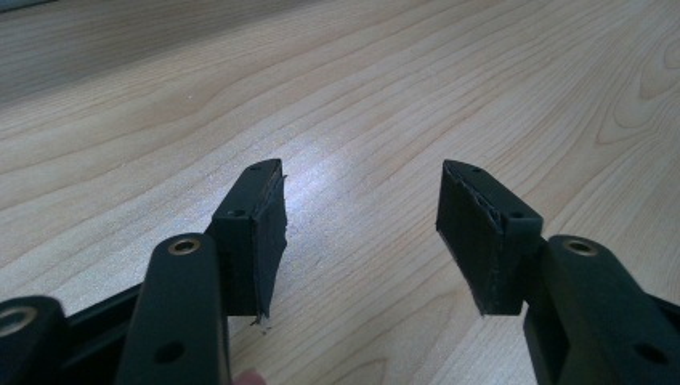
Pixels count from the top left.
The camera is 129 millimeters above the table.
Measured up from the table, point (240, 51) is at 0 millimeters.
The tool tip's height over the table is 37 millimeters.
